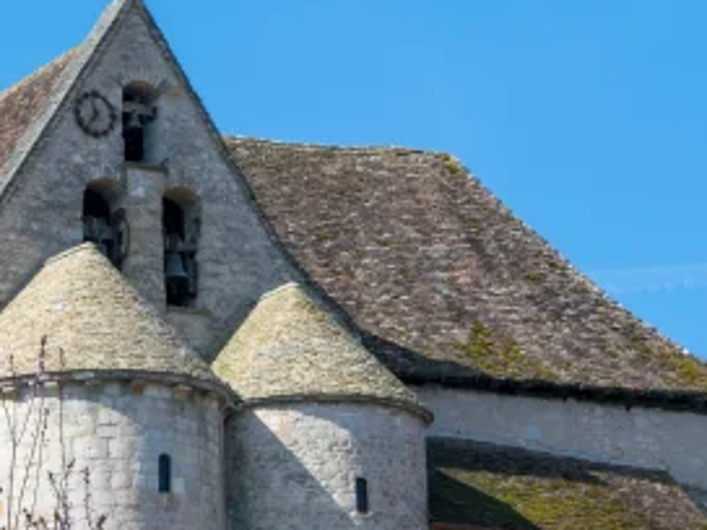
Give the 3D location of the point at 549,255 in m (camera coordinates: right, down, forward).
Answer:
(2.96, -0.14, 43.03)

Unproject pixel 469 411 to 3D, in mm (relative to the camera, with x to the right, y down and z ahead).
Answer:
(1587, 2019, 39184)

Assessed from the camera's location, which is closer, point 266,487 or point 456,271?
point 266,487

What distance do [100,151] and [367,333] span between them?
15.8 ft

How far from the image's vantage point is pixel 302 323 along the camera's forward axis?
3567 cm

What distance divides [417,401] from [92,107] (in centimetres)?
567

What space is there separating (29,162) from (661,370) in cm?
1034

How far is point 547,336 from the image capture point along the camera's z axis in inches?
1605

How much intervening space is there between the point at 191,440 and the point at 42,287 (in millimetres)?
2845

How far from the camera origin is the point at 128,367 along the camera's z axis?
3252 centimetres

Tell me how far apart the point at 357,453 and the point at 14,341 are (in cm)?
442

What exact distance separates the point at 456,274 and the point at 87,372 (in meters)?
10.3

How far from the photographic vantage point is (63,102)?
36.1 meters

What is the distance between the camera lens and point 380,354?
38.4 m

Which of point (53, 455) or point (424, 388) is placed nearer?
point (53, 455)

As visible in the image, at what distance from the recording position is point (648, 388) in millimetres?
40186

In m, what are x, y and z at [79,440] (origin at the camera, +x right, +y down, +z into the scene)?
(-3.14, 2.01, 32.37)

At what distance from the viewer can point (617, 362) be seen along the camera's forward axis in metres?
40.7

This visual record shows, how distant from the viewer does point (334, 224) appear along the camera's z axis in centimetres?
4181

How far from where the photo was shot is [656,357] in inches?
1626

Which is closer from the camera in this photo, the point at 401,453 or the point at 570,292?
the point at 401,453
